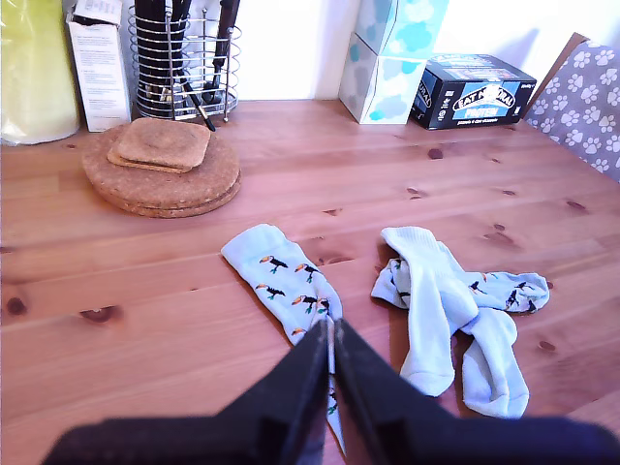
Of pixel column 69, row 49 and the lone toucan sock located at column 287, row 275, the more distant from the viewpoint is pixel column 69, row 49.
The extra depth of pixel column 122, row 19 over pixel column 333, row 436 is 0.250 metres.
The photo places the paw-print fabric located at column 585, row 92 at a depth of 0.842 metres.
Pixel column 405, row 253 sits 0.485 metres from the camera.
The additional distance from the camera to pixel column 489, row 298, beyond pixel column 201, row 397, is 0.113 metres.
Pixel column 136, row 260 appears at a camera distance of 0.454 metres.
